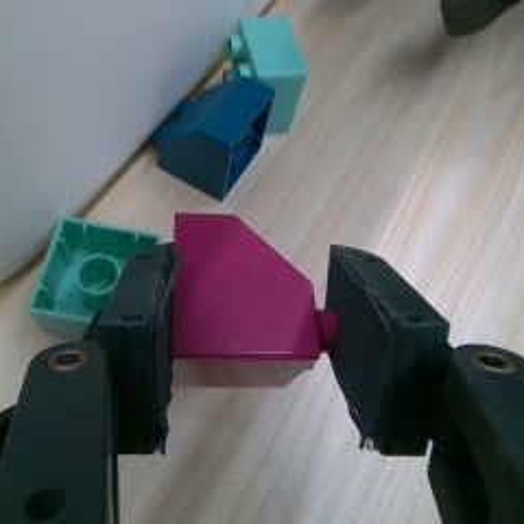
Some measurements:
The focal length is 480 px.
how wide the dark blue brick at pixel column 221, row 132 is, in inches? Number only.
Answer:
1.3
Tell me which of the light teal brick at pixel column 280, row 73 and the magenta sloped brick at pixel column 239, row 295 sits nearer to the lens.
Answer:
magenta sloped brick
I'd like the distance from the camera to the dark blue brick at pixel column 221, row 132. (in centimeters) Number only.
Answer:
15.3
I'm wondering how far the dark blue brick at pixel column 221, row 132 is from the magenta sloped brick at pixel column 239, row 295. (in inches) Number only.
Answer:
2.9
